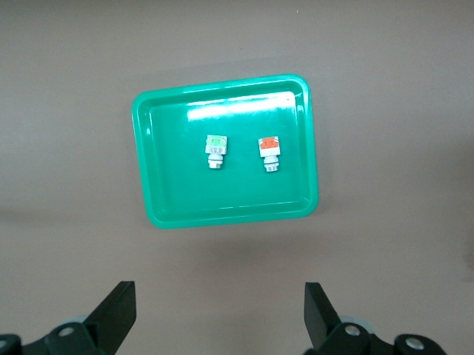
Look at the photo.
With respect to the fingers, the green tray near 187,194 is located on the left.
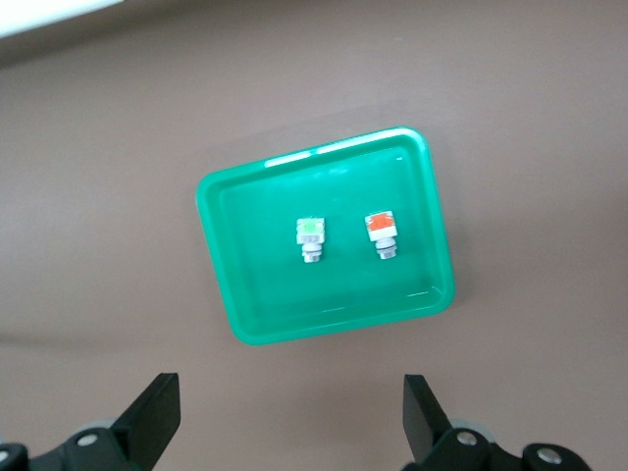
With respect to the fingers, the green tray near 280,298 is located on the left.
